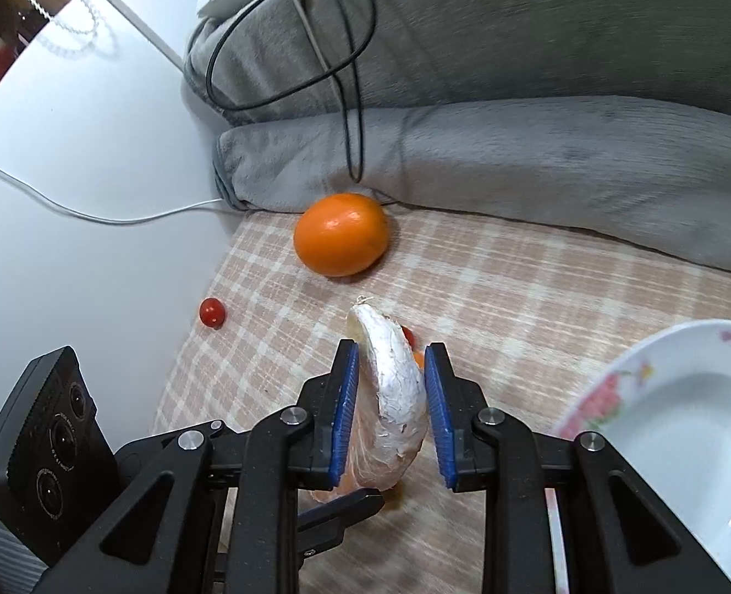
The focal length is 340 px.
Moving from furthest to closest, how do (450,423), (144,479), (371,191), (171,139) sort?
(171,139) → (371,191) → (450,423) → (144,479)

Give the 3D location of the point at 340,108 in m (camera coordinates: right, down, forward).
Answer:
(-0.024, -0.165, 0.265)

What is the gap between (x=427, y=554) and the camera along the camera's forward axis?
162mm

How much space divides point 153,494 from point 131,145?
408 millimetres

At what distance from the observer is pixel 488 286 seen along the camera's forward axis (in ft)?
0.706

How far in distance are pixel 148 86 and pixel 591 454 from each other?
48.7cm

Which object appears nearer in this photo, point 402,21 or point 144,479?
point 144,479

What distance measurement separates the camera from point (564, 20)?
10.8 cm

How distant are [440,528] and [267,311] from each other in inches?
9.66

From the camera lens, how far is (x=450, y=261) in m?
0.238

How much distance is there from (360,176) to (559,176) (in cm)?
15.2

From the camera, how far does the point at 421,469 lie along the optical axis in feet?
0.629

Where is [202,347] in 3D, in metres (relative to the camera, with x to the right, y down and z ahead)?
(-0.191, 0.062, 0.362)

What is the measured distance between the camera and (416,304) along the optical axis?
0.788 feet

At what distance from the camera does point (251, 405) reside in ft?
0.936

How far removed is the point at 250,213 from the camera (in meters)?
0.424

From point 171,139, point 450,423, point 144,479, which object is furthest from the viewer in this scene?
point 171,139

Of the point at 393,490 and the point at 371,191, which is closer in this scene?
the point at 393,490

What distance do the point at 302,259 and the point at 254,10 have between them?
216 mm

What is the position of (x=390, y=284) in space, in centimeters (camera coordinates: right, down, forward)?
(1.9, -0.9, 25.8)

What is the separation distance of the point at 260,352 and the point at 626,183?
315 mm

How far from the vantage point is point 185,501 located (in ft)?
0.169
